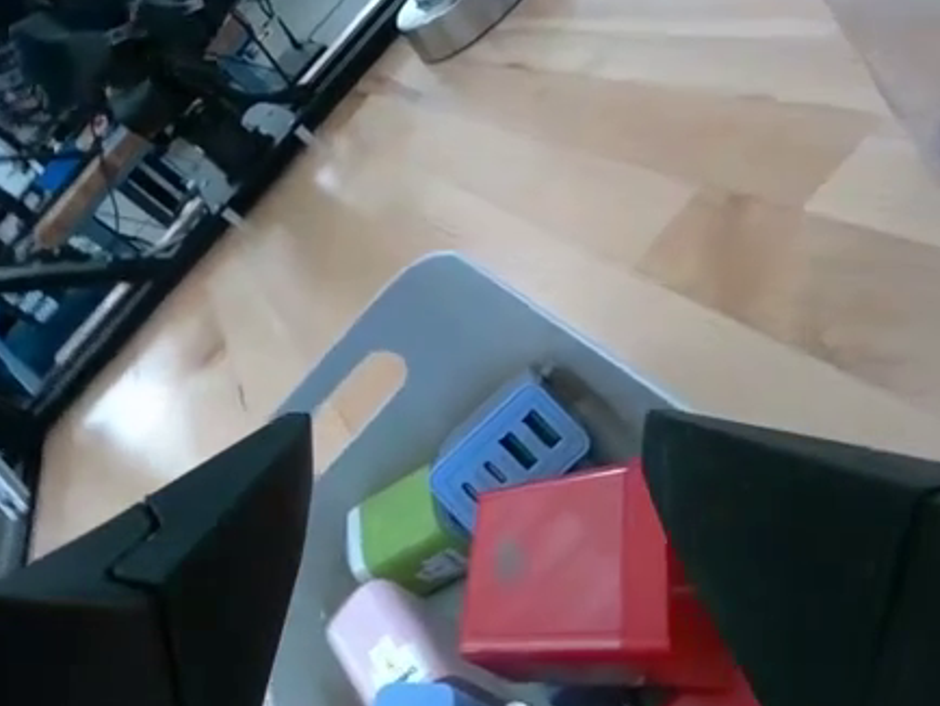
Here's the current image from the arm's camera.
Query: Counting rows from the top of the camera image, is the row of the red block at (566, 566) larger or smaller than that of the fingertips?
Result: larger
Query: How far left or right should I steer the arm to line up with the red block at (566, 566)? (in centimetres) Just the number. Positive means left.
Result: -2.3
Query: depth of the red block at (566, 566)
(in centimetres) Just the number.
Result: 16.4
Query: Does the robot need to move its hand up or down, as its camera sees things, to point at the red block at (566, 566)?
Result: down
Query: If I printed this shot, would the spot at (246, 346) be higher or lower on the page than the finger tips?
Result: higher
